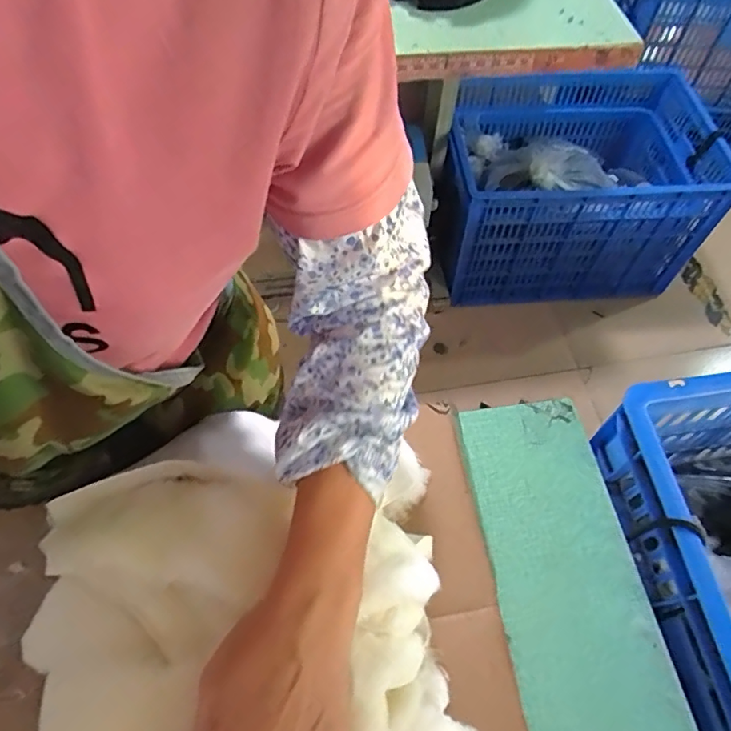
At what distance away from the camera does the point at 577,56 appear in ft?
2.668

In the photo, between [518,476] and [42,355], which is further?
[518,476]

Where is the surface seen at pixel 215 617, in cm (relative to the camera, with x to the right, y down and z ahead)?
(-8.9, 15.1, 31.8)

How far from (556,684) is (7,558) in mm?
442

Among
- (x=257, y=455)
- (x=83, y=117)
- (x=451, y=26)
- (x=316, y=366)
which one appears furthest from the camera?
(x=451, y=26)

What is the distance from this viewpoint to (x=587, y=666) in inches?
15.80

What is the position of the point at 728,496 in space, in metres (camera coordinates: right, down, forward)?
(0.373, 0.134, 0.516)

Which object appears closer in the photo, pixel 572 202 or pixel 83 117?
pixel 83 117

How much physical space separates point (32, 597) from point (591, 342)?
4.478 ft

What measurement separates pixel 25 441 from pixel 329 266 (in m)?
0.178

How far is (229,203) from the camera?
203 millimetres

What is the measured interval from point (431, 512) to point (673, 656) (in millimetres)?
222

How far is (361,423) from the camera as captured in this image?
303 millimetres

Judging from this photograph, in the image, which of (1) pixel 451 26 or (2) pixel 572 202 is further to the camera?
(2) pixel 572 202

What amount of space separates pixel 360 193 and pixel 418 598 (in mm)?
254

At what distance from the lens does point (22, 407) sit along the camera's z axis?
0.250 metres

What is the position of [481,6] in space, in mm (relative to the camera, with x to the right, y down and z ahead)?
(198, -608, 884)

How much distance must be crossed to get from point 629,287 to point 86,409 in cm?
151.1

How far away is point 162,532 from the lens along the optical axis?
0.349 m

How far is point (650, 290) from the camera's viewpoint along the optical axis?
4.791 ft

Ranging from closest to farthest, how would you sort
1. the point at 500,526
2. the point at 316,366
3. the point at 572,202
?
1. the point at 316,366
2. the point at 500,526
3. the point at 572,202

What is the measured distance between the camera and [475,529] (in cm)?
44.8

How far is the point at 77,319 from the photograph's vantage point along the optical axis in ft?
0.707
